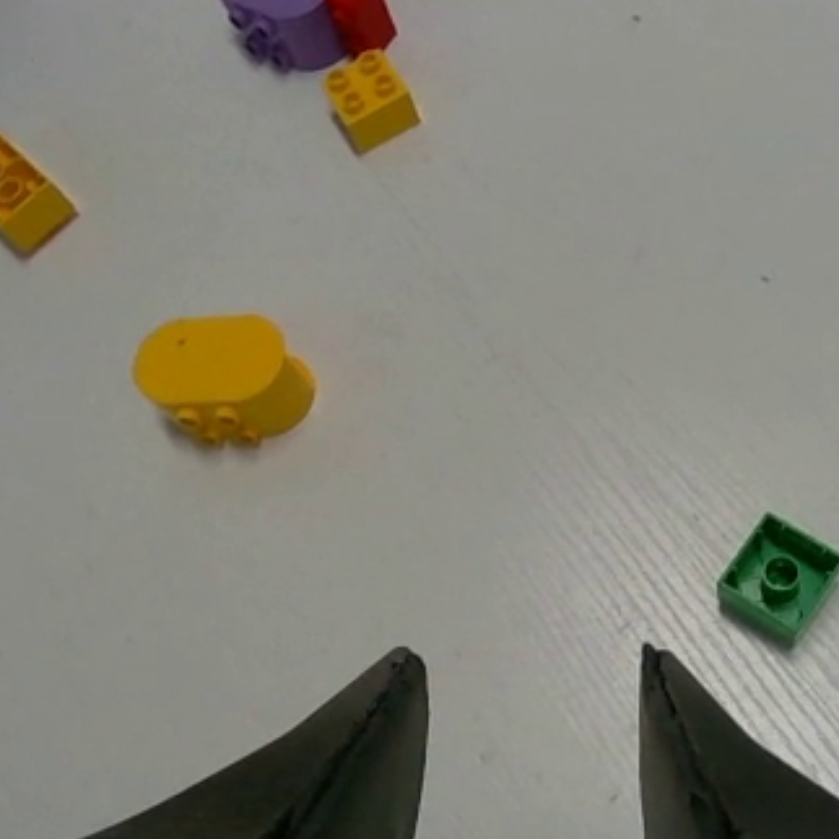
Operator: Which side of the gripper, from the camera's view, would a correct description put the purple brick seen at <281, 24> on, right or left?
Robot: Left.
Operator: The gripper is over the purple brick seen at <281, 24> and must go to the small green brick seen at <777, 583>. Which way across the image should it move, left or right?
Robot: Right.
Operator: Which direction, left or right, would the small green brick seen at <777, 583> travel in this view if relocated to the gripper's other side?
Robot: Left.
